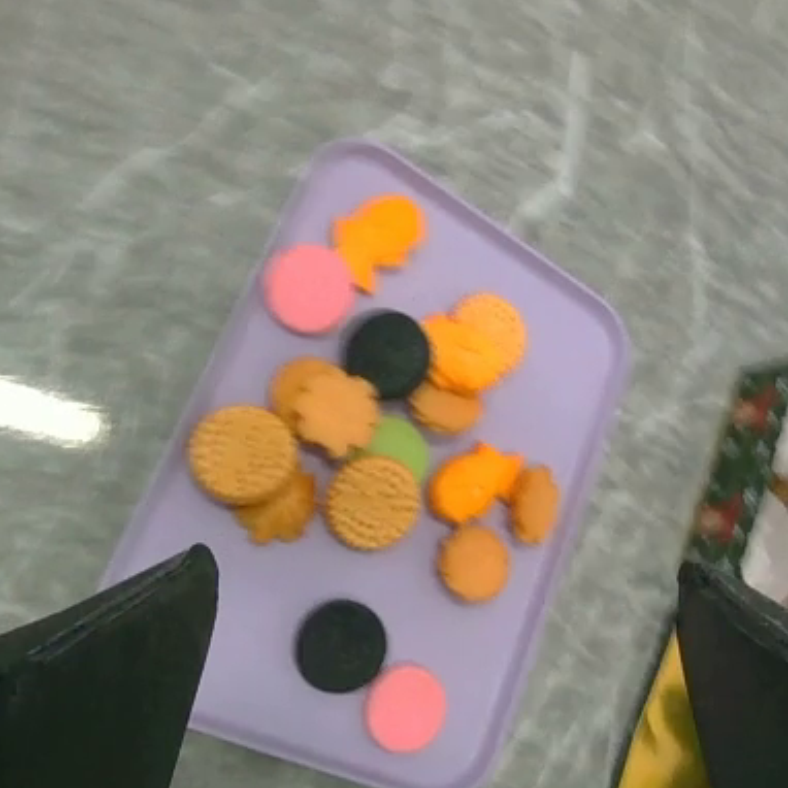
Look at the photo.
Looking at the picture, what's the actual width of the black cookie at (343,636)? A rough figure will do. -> 2 inches
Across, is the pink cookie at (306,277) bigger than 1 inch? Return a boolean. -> true
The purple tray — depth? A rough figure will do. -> 19 inches
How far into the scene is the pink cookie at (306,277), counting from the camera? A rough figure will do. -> 16 inches
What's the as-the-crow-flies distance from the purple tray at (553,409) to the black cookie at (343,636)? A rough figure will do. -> 7 inches
